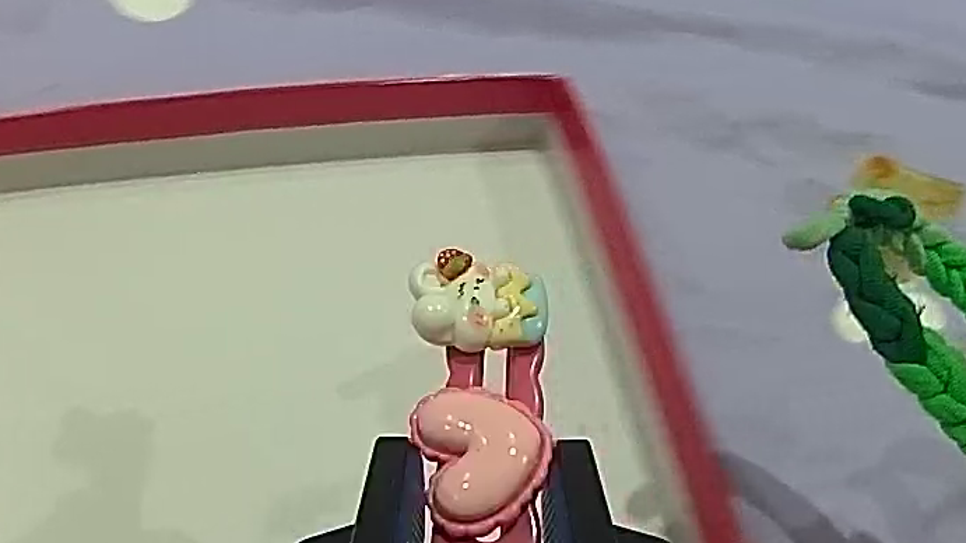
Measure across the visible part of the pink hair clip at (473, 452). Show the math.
Actual size ≈ 1.8 cm
Edges: (422, 452), (551, 452)
Size in the image = 551 − 422 = 129 px
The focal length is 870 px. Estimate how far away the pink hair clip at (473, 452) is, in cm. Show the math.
Distance = focal length × actual size / size in the image = 870 × 1.8 / 129 = 12.1 cm
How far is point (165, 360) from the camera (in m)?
0.22
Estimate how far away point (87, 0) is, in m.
0.29
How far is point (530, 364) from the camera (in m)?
0.13
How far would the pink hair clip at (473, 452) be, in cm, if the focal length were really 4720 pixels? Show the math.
Distance = focal length × actual size / size in the image = 4720 × 1.8 / 129 = 65.9 cm
